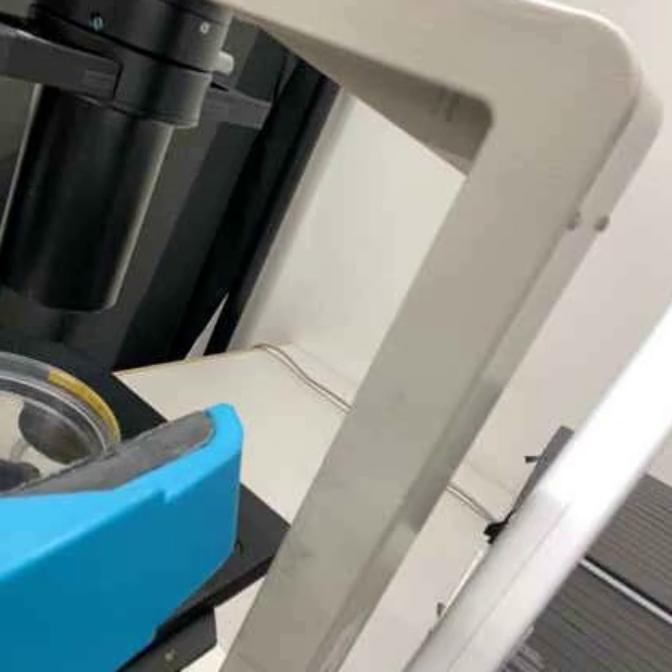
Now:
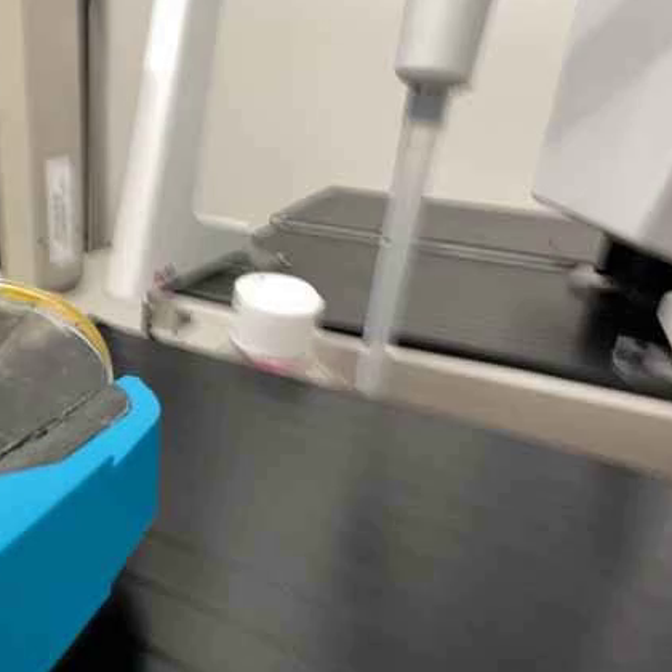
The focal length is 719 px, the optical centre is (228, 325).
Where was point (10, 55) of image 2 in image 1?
[392, 453]
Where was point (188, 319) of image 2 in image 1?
out of view
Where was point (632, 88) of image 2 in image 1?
out of view
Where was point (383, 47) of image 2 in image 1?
[657, 268]
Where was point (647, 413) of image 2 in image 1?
out of view
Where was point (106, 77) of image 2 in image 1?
[317, 183]
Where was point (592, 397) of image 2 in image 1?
out of view
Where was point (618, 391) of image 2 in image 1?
out of view
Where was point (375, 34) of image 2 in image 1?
[653, 251]
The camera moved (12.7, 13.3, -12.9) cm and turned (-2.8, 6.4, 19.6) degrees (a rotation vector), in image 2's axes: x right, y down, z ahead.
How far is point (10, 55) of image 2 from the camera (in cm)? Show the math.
Match in image 1: (392, 453)
Lens distortion: small
With the camera's turn undone = (392, 453) rotated by (2.8, -6.4, -19.6) degrees = (336, 368)
Disparity in x = 336 - 10 = 326 px
Pixels from centre = 336 - 228 = 108 px
Depth = (focal length × move right - pixels from centre × move ahead) / disparity = (719 × 12.7 - 108 × (-12.9)) / 326 = (9131.3 - (-1393.2)) / 326 = 10524.5 / 326 = 32.3 cm
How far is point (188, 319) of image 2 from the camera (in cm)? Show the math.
Match in image 1: out of view, so can't triangulate
Estimated depth ≈ 40.5 cm
